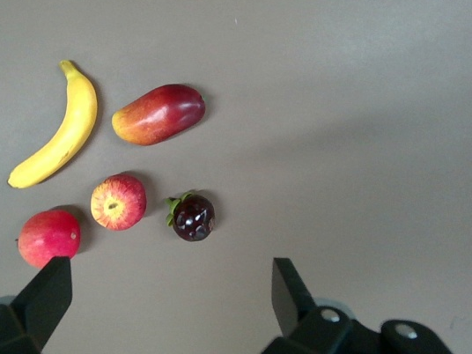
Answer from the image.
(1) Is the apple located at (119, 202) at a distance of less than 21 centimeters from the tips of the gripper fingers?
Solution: no
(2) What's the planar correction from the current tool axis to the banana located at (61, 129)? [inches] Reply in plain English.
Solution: In the tool frame, pointing the fingers straight at the banana located at (61, 129) calls for a shift of 6.5 inches to the left and 2.3 inches up.
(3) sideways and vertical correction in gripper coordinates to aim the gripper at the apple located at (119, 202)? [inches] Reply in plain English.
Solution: To line the gripper up with the apple located at (119, 202) in its own frame, it should move 3.3 inches to the left and 1.3 inches down.
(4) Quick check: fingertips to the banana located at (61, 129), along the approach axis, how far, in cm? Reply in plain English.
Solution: In the gripper's forward direction, the gap from the tips to the banana located at (61, 129) measures 29.5 centimeters.
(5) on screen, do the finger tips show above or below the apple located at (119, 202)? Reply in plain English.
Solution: In the image, the finger tips are below the apple located at (119, 202).
